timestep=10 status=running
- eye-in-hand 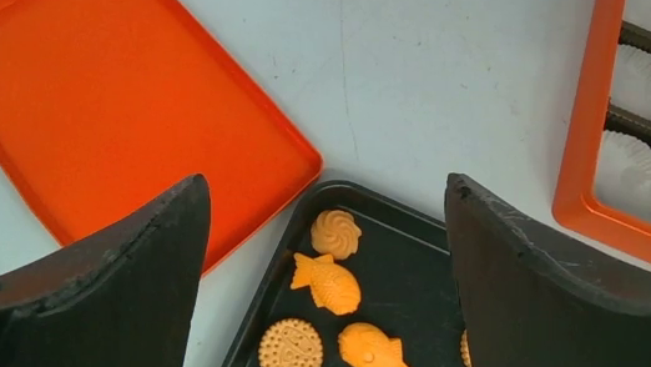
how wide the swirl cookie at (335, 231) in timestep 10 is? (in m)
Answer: 0.040
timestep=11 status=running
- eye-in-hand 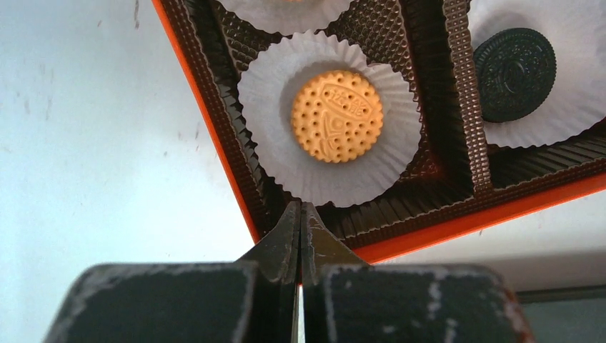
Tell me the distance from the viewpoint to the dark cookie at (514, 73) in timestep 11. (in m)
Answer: 0.156
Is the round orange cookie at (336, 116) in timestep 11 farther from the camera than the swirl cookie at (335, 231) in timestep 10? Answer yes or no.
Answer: No.
